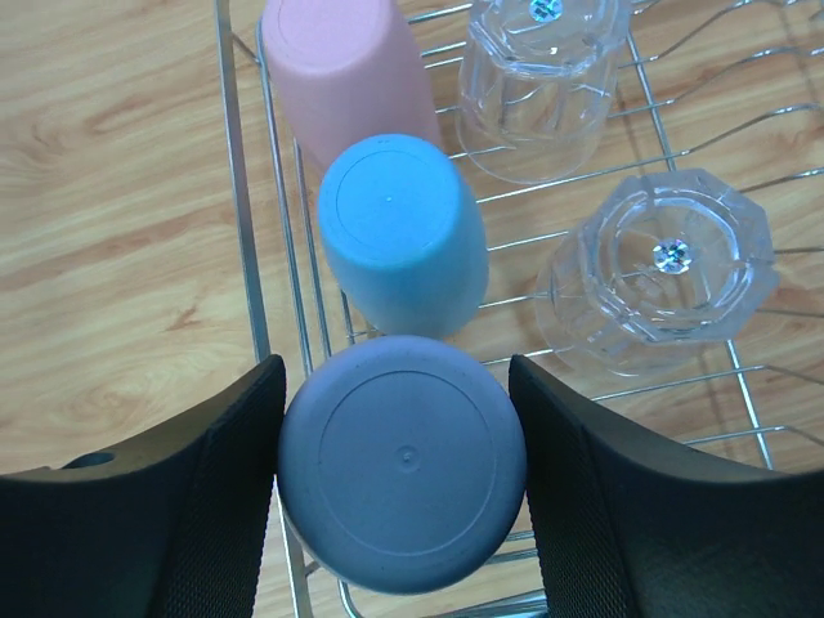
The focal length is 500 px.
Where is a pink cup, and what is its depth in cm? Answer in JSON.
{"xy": [345, 77], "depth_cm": 18.7}
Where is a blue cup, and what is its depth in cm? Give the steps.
Position in the image: (402, 232)
Opposite edges: (328, 259), (480, 217)
Size in the image = √((480 − 328)² + (259 − 217)²) = 158 px
True size ≈ 5.9 cm
Depth = focal length × true size / size in the image = 500 × 5.9 / 158 = 18.7 cm
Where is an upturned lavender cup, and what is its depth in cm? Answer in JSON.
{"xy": [337, 52], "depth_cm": 18.4}
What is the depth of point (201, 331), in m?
0.314
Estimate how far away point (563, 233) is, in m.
0.297
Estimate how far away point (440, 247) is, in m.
0.173
